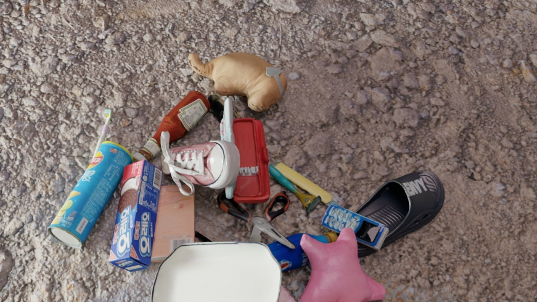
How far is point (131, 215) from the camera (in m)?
1.036
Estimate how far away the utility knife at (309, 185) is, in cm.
117.0
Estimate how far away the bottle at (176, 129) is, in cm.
118.5
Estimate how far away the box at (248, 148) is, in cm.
111.6
